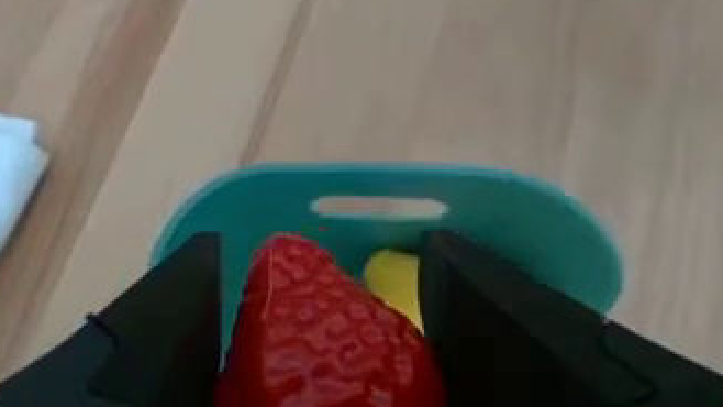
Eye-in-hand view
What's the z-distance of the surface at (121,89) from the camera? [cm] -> 24.0 cm.
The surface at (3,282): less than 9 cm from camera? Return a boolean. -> False
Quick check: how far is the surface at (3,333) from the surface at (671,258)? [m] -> 0.201 m.
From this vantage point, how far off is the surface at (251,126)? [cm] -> 23.6 cm.
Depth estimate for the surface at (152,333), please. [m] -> 0.069 m.
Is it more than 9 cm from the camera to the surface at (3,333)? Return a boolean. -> True
